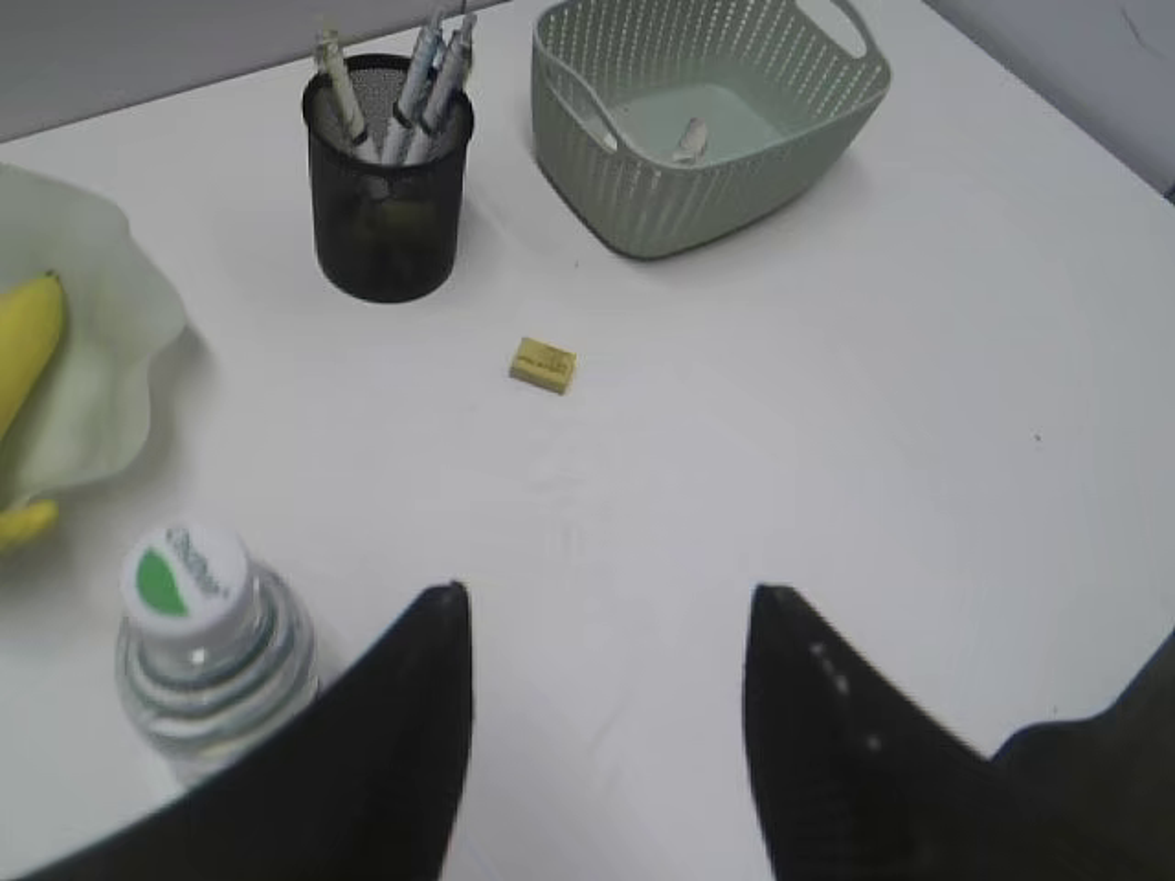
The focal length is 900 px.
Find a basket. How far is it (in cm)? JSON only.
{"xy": [621, 68], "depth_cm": 60.7}
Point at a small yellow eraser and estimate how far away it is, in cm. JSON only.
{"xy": [540, 366], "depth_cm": 48.7}
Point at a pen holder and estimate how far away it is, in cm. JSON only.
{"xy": [386, 219], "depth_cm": 45.3}
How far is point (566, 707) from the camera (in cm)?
40.6
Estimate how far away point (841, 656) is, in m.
0.097
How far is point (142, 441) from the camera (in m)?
0.384
